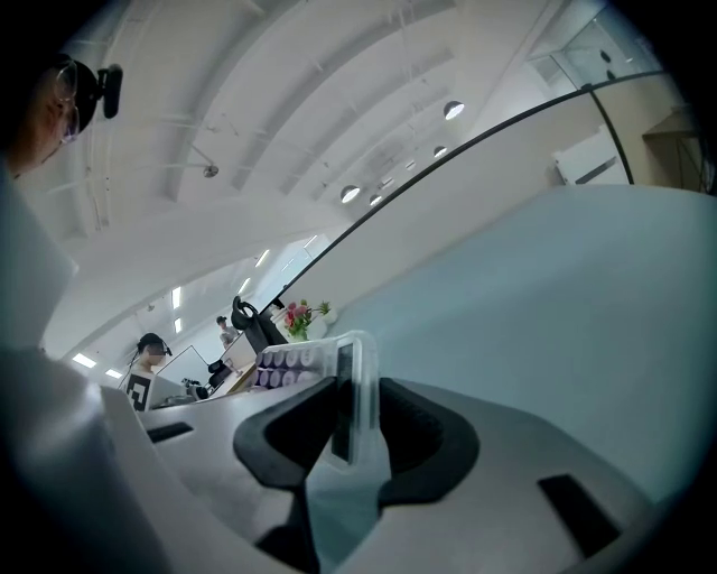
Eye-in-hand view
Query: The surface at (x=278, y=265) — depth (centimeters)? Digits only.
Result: 599.1
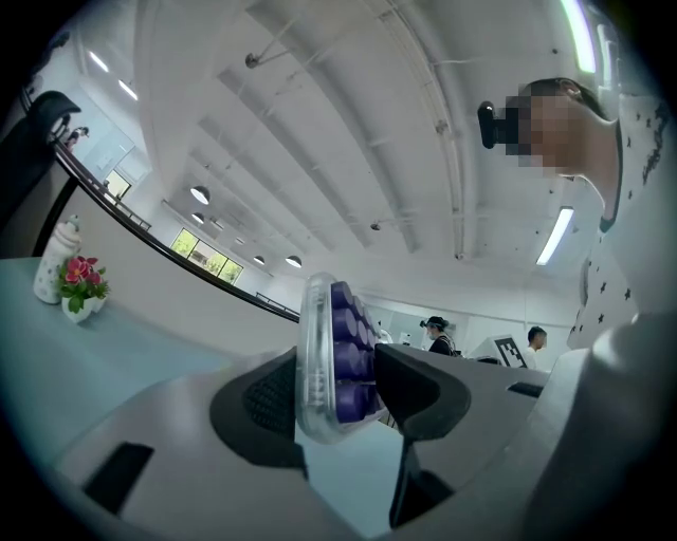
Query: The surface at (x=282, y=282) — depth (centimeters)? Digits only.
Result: 641.6
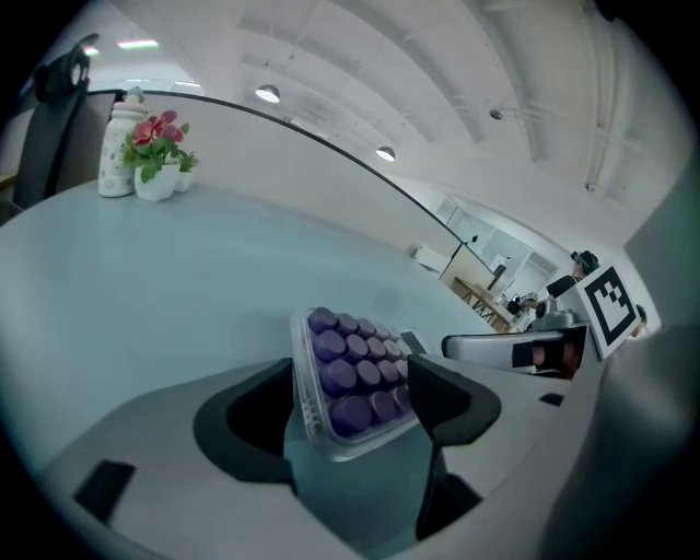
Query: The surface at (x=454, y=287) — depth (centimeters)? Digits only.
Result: 135.3
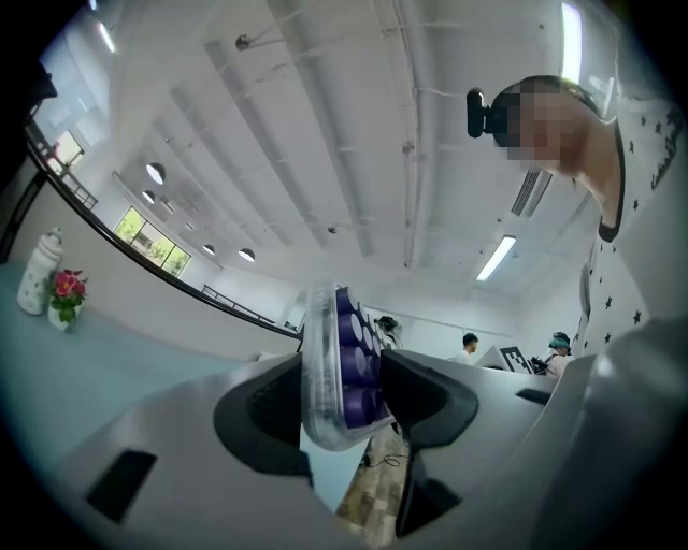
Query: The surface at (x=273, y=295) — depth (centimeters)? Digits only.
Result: 465.2
